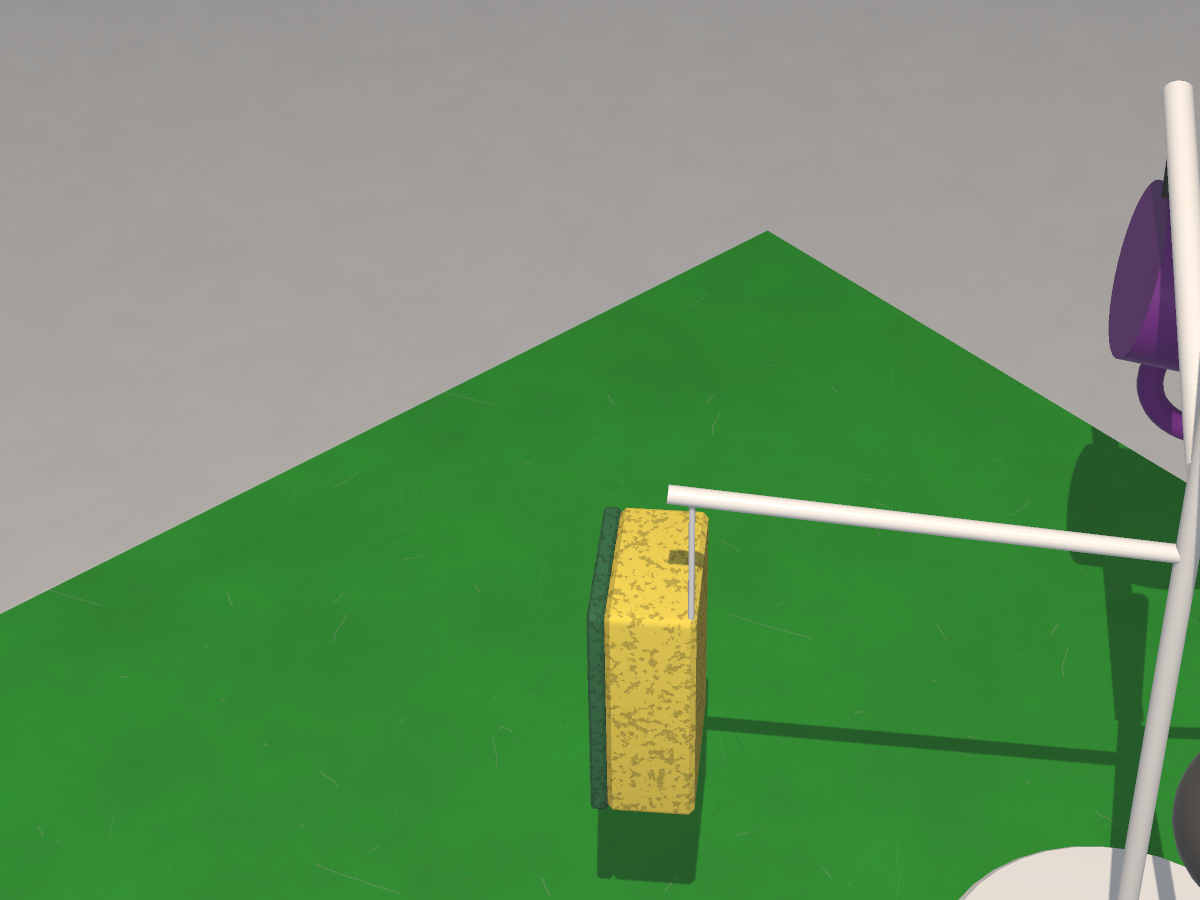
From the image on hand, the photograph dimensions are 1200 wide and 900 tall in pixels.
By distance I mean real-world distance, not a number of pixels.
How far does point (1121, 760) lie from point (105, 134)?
2.07 m

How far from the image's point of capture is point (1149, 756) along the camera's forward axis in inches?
33.82

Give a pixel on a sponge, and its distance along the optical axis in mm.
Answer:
(646, 661), 852 mm

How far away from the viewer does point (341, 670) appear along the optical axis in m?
1.09

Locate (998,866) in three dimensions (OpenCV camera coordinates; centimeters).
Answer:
(16.0, 16.8, 99.7)

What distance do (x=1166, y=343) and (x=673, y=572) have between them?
0.20 m

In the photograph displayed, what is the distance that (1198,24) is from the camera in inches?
120.06

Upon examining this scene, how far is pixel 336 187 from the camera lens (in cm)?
278.7

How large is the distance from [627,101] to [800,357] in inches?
66.78

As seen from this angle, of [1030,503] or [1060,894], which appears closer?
[1060,894]

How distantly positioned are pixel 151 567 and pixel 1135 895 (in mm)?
484

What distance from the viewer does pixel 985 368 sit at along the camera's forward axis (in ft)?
4.13

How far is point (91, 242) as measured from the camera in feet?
8.88

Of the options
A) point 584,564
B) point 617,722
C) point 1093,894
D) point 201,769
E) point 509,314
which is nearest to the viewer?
point 617,722

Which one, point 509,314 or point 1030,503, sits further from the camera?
point 509,314

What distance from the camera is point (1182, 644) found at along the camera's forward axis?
0.83 metres

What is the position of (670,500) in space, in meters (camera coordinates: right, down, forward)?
(0.023, 0.016, 0.806)

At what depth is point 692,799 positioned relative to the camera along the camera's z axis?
89.3 centimetres
